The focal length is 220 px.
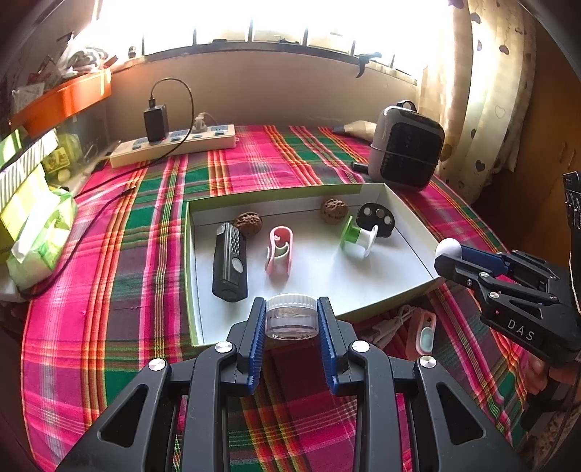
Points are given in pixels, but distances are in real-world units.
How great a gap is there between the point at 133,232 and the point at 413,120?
394mm

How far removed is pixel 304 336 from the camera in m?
0.105

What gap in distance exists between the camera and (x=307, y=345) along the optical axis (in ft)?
0.516

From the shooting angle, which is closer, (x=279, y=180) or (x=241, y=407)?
(x=241, y=407)

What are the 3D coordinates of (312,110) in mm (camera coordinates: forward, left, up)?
(536, -62, 378)

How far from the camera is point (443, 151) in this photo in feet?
1.382

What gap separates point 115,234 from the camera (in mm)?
203

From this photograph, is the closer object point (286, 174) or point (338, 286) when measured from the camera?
point (338, 286)

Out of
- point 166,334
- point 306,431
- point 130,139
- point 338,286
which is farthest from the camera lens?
point 130,139

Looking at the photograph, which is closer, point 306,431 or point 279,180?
point 306,431

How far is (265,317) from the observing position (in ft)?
0.349

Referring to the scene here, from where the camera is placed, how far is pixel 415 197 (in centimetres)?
33.0

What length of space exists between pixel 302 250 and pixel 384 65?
654 millimetres

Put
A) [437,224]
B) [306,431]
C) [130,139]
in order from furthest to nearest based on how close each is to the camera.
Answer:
[130,139] → [437,224] → [306,431]

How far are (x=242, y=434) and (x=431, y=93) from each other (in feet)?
2.396

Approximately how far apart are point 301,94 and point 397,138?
35.8 centimetres

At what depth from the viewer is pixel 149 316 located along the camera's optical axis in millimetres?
153

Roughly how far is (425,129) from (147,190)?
1.352ft

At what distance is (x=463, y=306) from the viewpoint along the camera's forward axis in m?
0.191

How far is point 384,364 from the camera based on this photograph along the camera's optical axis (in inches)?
2.55

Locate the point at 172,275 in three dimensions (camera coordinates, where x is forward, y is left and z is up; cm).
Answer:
(18.2, 10.7, -2.6)

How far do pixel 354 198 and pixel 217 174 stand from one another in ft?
0.638

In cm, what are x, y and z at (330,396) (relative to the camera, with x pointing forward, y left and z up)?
(13.2, -2.9, -10.6)
